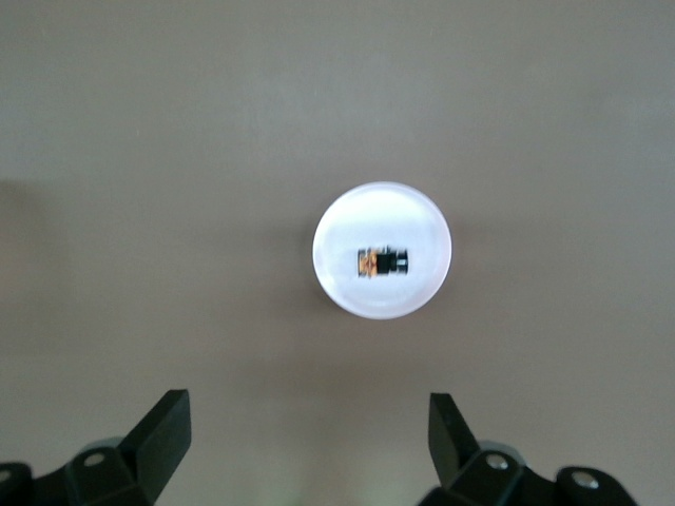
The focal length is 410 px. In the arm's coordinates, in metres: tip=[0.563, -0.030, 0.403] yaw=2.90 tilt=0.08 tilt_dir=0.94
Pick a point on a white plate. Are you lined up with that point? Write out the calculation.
White plate: at (378, 215)
Spot straight below the gripper: (337, 243)
Error right in the image: about 0.055 m
Error up in the image: about 0.037 m
Image right, in the arm's axes = (cos(yaw), sin(yaw)) = (cos(2.90), sin(2.90)) = (-0.971, 0.239)
Image up, in the arm's axes = (-sin(yaw), cos(yaw)) = (-0.239, -0.971)
Move = error right * image right + error up * image up = 0.055 * (-0.971, 0.239) + 0.037 * (-0.239, -0.971) = (-0.062, -0.023) m
Goal = tip + move = (0.563, -0.030) + (-0.062, -0.023) = (0.501, -0.053) m
Length of the move = sqrt((-0.062)^2 + (-0.023)^2) = 0.066 m
Lined up (within 0.02 m)? 0.066 >= 0.02, so no
